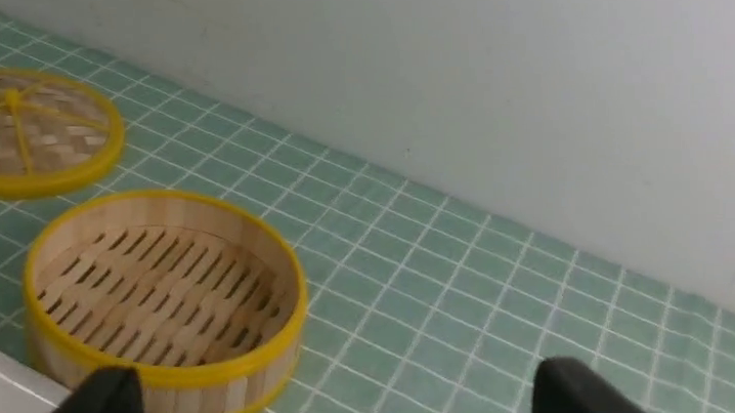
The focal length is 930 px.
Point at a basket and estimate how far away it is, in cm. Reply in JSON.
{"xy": [164, 274], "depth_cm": 80.3}
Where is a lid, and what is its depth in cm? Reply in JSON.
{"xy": [9, 133], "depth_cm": 93.7}
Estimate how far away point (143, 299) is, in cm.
77.1
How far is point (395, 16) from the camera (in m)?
0.938
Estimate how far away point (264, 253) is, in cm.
82.0
